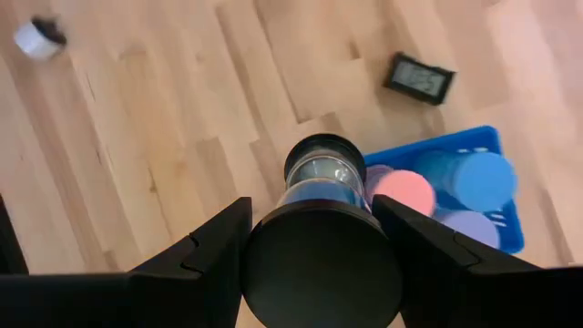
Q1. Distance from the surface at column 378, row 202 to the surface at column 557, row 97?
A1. Around 32.2 centimetres

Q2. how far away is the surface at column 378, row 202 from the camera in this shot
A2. Around 10.0 centimetres

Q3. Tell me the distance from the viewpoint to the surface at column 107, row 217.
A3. Around 34.3 centimetres

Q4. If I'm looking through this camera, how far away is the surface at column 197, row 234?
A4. Around 7.5 centimetres

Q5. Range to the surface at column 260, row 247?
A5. Around 8.0 centimetres

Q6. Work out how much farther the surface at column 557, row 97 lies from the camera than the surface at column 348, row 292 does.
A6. Around 21.8 centimetres

